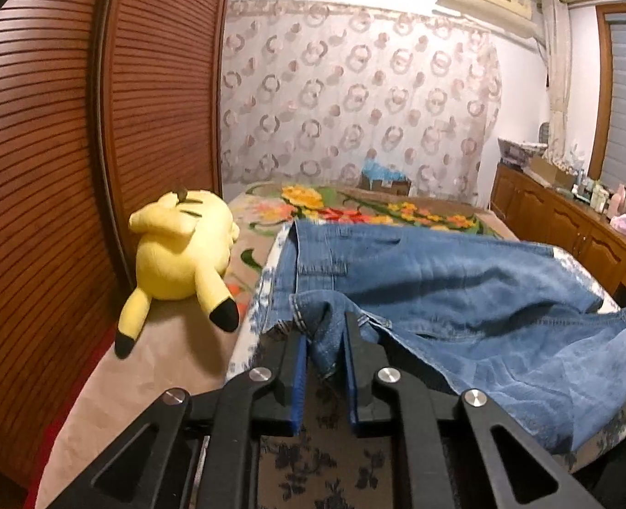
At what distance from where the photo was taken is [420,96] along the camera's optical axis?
1.777m

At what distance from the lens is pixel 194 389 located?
1.455 ft

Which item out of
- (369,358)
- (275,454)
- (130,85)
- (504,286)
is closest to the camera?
(369,358)

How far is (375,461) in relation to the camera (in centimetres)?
16.4

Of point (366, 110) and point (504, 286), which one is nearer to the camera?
point (504, 286)

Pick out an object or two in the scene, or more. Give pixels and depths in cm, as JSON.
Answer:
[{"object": "yellow plush", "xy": [181, 252], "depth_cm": 53.5}]

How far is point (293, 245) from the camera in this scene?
42.1cm

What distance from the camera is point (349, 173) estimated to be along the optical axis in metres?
2.124

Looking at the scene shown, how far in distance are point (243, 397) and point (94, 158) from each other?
2.425ft

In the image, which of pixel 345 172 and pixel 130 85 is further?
pixel 345 172

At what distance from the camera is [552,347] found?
226mm

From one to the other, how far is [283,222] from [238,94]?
1.410 metres

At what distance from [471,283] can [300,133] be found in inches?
76.76

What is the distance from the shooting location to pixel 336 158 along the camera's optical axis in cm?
207.5

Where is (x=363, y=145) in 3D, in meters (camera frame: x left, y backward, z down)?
(-0.373, -2.013, -0.821)

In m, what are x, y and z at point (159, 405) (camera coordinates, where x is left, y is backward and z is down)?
(0.043, -0.062, 0.041)

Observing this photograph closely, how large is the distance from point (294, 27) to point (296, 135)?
861mm

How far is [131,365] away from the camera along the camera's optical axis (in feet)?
1.482
